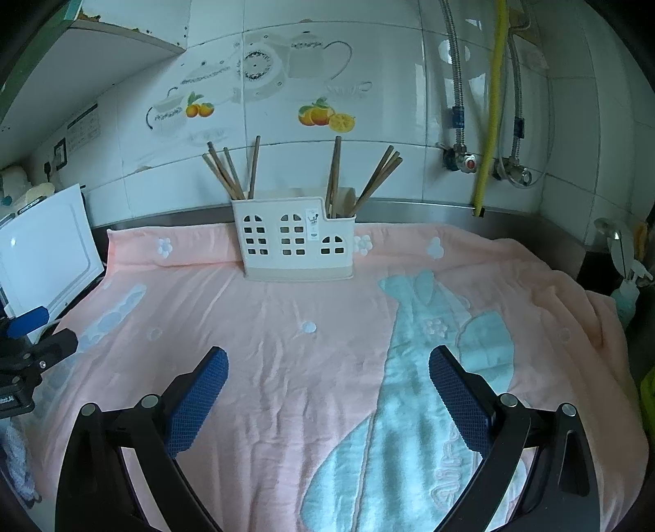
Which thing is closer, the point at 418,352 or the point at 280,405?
the point at 280,405

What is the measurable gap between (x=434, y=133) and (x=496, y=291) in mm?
306

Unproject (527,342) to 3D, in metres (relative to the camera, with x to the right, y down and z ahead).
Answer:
(0.280, 0.090, 0.260)

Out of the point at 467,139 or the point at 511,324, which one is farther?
the point at 467,139

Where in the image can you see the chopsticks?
[233, 172]

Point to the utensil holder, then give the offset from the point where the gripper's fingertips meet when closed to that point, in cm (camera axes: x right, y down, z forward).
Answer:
(295,242), offset (-5.0, -9.3, 25.9)

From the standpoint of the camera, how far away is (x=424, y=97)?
0.34 meters

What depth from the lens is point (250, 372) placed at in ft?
0.85

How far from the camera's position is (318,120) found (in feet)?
1.24

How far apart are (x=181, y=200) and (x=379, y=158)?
41.2 centimetres

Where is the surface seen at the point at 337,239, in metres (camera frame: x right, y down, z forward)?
(0.016, -0.061, 0.390)

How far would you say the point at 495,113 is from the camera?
0.998 feet

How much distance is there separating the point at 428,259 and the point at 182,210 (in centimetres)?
51.8

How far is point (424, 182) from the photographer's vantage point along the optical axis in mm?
431

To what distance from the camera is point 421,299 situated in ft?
1.22

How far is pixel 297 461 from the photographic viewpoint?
6.84 inches

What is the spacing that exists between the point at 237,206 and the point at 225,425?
0.31 meters

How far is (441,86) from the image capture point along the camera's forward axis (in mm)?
326

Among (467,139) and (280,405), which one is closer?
(280,405)
